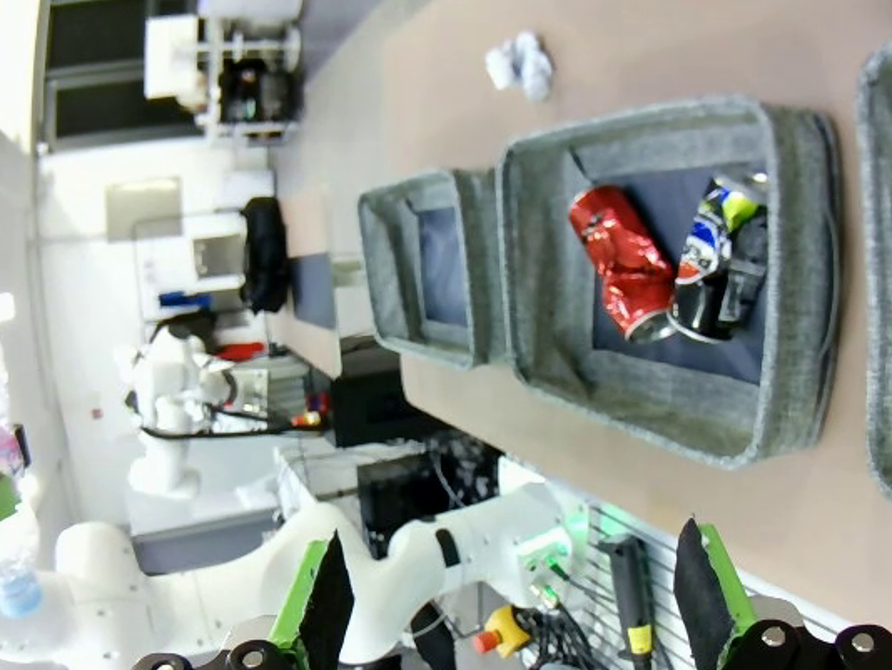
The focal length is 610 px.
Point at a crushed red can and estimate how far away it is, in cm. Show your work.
Position in the image: (637, 274)
Opposite edges: (599, 187), (658, 338)
Size in the image = sqrt((658 - 599)^2 + (338 - 187)^2) = 162 px
Real size: about 12.9 cm
Distance from the camera = focal length * real size / size in the image = 610 * 12.9 / 162 = 48.6 cm
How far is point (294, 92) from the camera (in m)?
4.753
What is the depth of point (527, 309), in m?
0.556
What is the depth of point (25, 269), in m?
4.430
